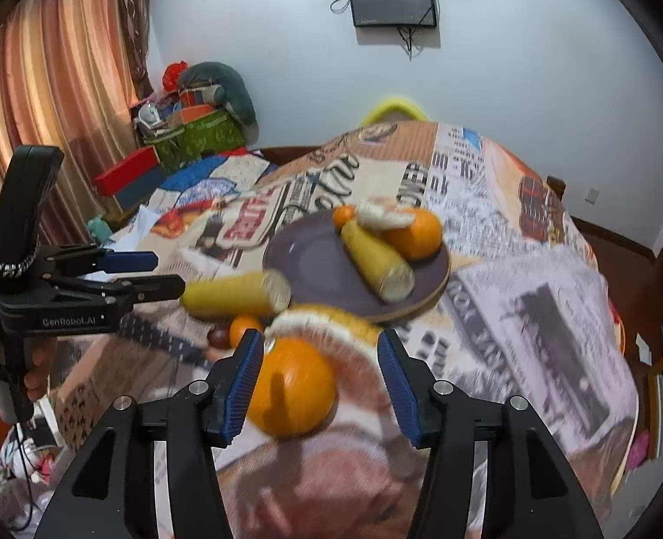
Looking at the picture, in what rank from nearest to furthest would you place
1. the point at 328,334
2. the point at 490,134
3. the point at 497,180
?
the point at 328,334 → the point at 497,180 → the point at 490,134

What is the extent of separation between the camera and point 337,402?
6.83 inches

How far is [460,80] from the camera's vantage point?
953 millimetres

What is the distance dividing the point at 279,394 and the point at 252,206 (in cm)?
29.3

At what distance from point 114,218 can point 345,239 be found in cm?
104.2

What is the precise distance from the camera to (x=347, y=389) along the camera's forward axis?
17.8 cm

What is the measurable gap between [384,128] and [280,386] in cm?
57.8

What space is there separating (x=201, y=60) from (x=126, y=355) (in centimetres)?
191.4

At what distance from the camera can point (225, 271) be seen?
282mm

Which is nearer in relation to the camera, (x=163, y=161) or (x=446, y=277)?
(x=446, y=277)

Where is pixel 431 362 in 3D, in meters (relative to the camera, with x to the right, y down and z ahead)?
(0.077, 0.070, 0.188)

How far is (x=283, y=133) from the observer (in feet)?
4.940

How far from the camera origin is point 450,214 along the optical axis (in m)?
0.357

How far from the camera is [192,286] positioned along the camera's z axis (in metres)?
0.227

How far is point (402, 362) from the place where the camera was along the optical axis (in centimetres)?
8.9

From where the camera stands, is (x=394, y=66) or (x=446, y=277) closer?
(x=446, y=277)

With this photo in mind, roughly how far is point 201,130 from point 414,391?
1.625m

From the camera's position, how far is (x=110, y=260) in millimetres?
166

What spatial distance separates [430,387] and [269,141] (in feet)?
5.877

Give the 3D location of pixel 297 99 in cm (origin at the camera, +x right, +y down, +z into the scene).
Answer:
(-18.7, -97.6, 131.5)

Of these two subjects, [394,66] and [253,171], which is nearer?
[253,171]

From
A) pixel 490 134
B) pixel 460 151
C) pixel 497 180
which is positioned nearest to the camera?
pixel 497 180

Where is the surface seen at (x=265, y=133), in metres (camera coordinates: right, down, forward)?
(-0.416, -0.877, 1.544)
